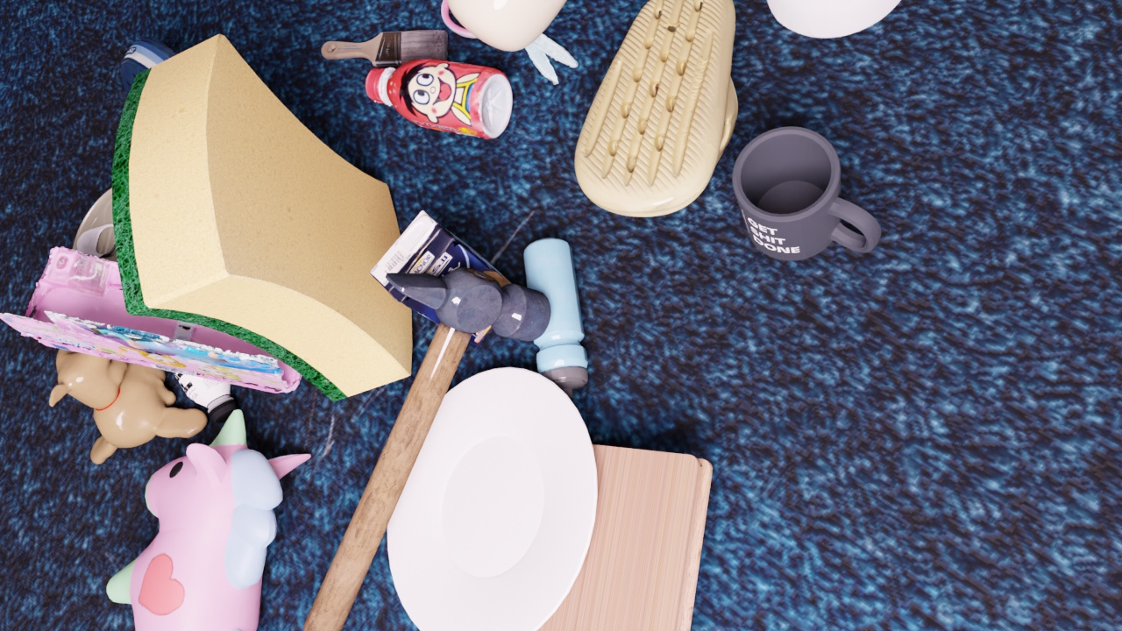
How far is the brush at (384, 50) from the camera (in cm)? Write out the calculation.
Edge pixels: (321, 52), (447, 45)
Actual span across the line of sight ≈ 12.6 cm
Apparent span = √((447 - 321)² + (52 - 45)²) = 126 px
Focal length ≈ 800 px
Depth = focal length · actual span / apparent span = 800 · 12.6 / 126 = 80.0 cm
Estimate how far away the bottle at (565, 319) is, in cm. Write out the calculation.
Edge pixels: (547, 238), (567, 394)
Actual span across the line of sight ≈ 12.5 cm
Apparent span = √((567 - 547)² + (394 - 238)²) = 157 px
Depth = focal length · actual span / apparent span = 800 · 12.5 / 157 = 63.7 cm
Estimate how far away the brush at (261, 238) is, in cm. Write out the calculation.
Edge pixels: (122, 113), (407, 376)
Actual span across the line of sight ≈ 29.9 cm
Apparent span = √((407 - 122)² + (376 - 113)²) = 388 px
Depth = focal length · actual span / apparent span = 800 · 29.9 / 388 = 61.6 cm
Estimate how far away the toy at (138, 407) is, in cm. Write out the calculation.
Edge pixels: (49, 395), (205, 426)
Actual span across the line of sight ≈ 14.5 cm
Apparent span = √((205 - 49)² + (426 - 395)²) = 159 px
Depth = focal length · actual span / apparent span = 800 · 14.5 / 159 = 73.0 cm
